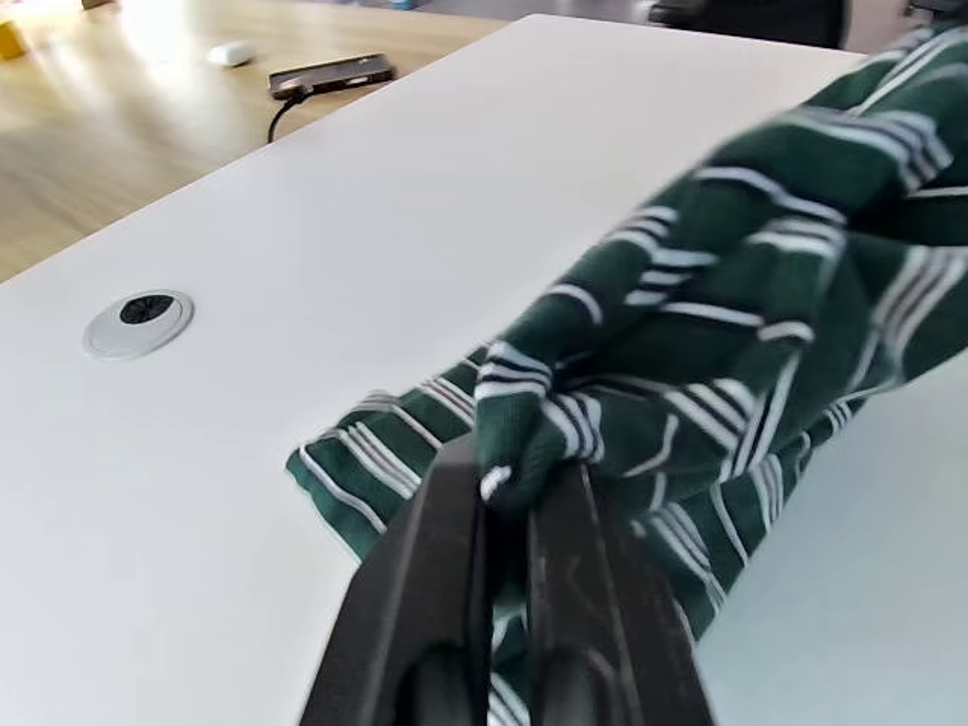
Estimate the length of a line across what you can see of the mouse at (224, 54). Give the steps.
True size ≈ 5.9 cm
Edge pixels: (207, 54), (254, 54)
Size in the image = 254 - 207 = 47 px
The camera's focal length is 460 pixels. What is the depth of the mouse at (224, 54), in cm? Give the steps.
Depth = focal length * true size / size in the image = 460 * 5.9 / 47 = 57.7 cm
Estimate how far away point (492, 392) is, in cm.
7.7
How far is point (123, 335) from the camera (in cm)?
26.4
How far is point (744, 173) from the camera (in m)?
0.090
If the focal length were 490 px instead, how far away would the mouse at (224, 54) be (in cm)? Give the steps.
Depth = focal length * true size / size in the image = 490 * 5.9 / 47 = 61.5 cm
